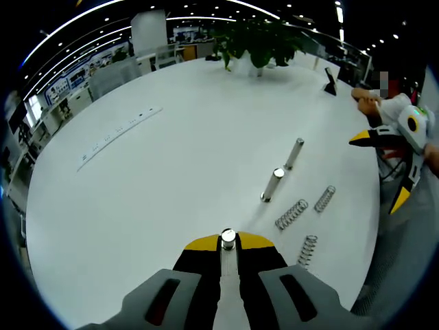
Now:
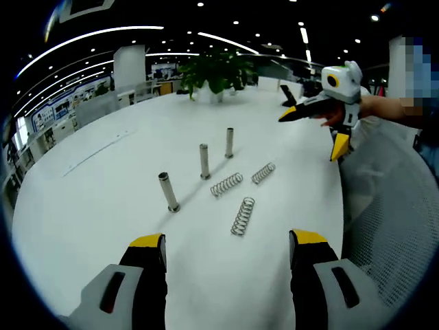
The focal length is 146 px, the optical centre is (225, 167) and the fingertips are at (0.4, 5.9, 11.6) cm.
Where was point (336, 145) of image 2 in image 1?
[399, 199]
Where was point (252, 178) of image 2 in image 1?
[316, 206]
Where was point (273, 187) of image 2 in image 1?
[332, 218]
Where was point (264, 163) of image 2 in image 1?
[325, 184]
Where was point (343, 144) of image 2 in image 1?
[405, 200]
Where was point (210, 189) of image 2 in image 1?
[275, 220]
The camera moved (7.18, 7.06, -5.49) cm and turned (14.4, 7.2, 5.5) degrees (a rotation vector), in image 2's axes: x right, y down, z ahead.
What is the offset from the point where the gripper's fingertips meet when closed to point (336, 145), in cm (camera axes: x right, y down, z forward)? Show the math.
Match in image 1: (399, 199)
Lens distortion: too large to triangulate
Depth ≈ 16.9 cm
Right of the camera ≈ 16.4 cm
Down from the camera ≈ -3.3 cm
From the fingertips = (right, down, depth) - fingertips = (16.4, -3.3, 16.9) - (0.4, 5.9, 11.6) = (16.0, -9.2, 5.3) cm
Is that point where the fingertips would close? no
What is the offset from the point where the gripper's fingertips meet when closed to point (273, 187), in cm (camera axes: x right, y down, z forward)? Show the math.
Match in image 1: (332, 218)
Lens distortion: too large to triangulate
Depth ≈ 22.1 cm
Right of the camera ≈ 7.5 cm
Down from the camera ≈ 3.1 cm
From the fingertips = (right, down, depth) - fingertips = (7.5, 3.1, 22.1) - (0.4, 5.9, 11.6) = (7.1, -2.8, 10.5) cm
Is that point where the fingertips would close? no
